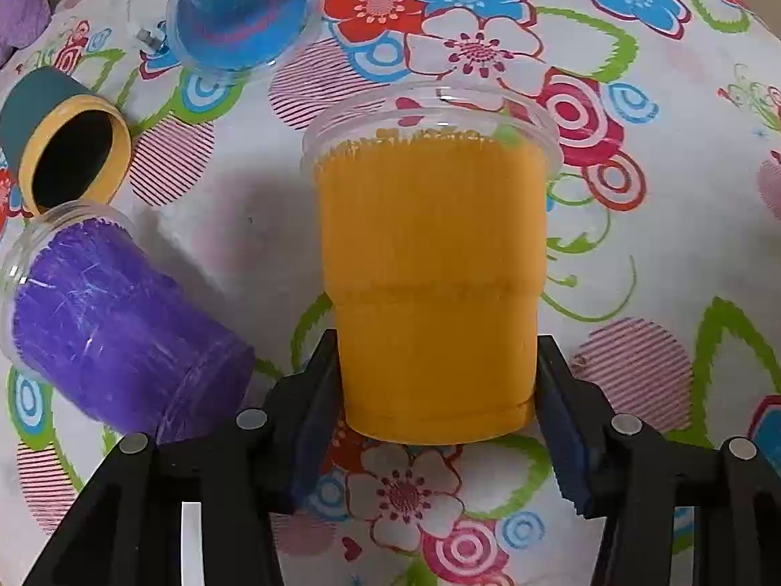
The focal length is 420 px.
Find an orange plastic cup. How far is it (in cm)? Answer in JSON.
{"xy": [433, 275], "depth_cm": 8.8}
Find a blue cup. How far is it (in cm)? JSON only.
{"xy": [240, 8], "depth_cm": 20.2}
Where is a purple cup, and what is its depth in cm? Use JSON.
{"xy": [112, 322], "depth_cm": 9.0}
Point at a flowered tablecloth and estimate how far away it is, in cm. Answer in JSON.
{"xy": [667, 167], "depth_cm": 17.0}
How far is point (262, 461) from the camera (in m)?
0.068
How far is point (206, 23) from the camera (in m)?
0.185
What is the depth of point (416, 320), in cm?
8.9
